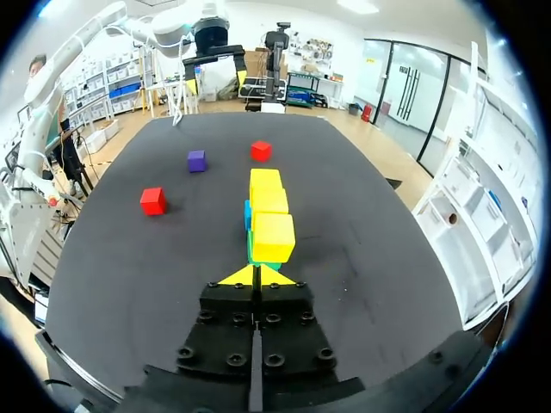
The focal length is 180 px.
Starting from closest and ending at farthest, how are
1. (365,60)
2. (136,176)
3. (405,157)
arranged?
(136,176)
(405,157)
(365,60)

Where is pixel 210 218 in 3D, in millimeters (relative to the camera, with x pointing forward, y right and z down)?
(249, -75, 26)

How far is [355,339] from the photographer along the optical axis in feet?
0.453

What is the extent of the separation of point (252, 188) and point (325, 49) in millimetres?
4901

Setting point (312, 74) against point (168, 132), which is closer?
point (168, 132)

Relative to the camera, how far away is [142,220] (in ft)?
0.758

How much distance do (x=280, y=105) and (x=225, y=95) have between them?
1905 mm

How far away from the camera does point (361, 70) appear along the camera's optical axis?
3.397m

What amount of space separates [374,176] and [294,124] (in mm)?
305

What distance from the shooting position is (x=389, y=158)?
2315 millimetres

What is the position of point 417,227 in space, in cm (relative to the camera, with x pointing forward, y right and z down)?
(26.6, 31.0, 5.4)

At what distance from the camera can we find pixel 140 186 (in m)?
0.285

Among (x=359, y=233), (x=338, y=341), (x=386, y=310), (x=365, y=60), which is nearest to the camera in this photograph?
(x=338, y=341)

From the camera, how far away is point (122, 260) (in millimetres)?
180

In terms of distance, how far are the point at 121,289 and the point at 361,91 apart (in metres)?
5.436

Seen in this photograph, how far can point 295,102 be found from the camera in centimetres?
352.3

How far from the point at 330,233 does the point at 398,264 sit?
0.414 ft

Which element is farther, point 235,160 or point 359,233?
point 235,160

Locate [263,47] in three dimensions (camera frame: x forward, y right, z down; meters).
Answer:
(2.860, 0.002, -3.260)

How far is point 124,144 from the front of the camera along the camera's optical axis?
1954mm

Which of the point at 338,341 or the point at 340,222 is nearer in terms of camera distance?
the point at 338,341

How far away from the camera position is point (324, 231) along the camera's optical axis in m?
0.249

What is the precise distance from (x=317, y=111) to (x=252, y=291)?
13.571 ft
